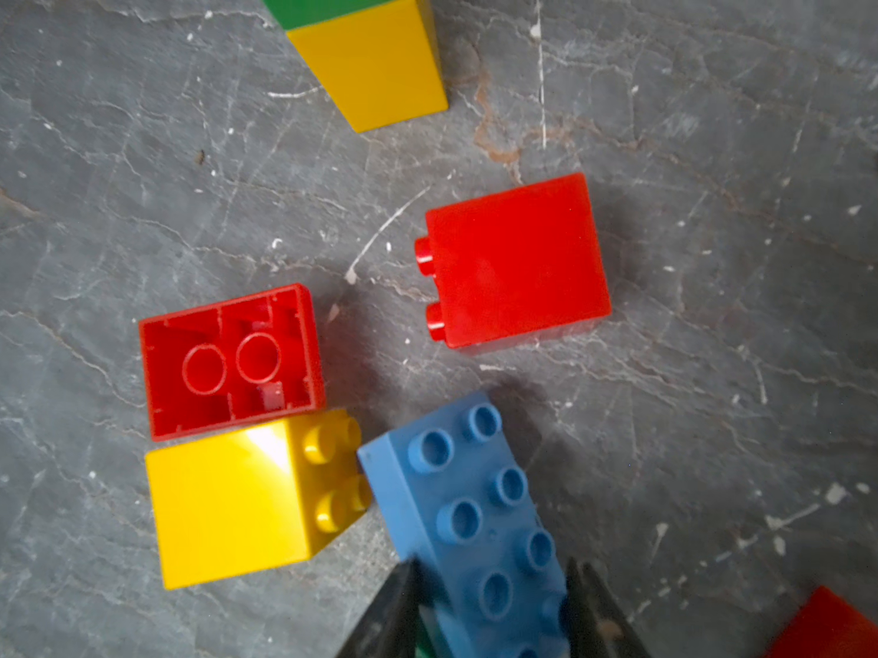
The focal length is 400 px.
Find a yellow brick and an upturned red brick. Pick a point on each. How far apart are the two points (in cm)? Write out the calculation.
Yellow brick: at (234, 496), depth ≈ 9.5 cm
Upturned red brick: at (228, 361), depth ≈ 10.8 cm
Gap in the image plane ≈ 3.2 cm
Depth gap = 10.8 - 9.5 = 1.3 cm
Distance = √(gap in the image plane² + depth gap²) = √(3.2² + 1.3²) = 3.5 cm
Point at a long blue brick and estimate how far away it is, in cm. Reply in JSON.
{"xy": [479, 539], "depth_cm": 9.4}
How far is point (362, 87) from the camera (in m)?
0.112
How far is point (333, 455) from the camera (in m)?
0.104
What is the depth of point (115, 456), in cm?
13.3
